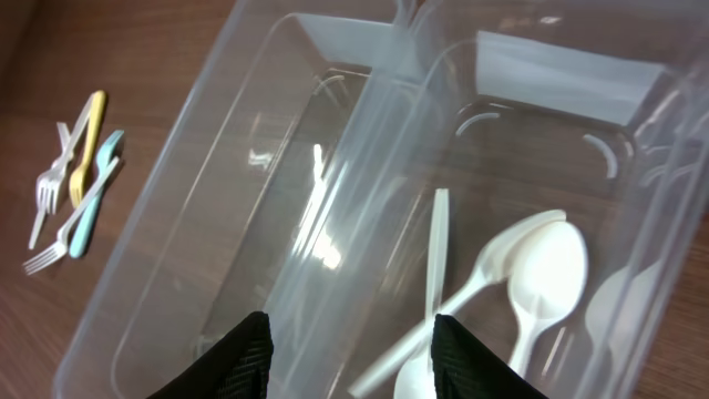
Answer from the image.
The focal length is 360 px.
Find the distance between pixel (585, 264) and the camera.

19.5 cm

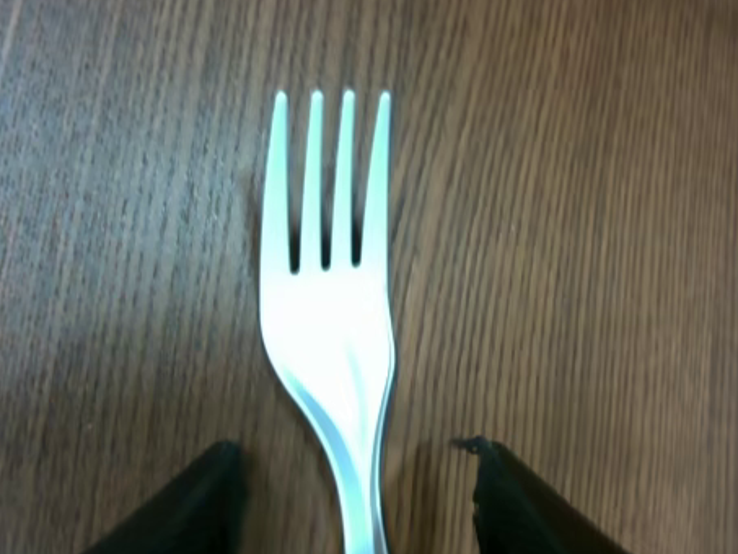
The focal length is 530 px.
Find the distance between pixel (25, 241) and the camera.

9.2 cm

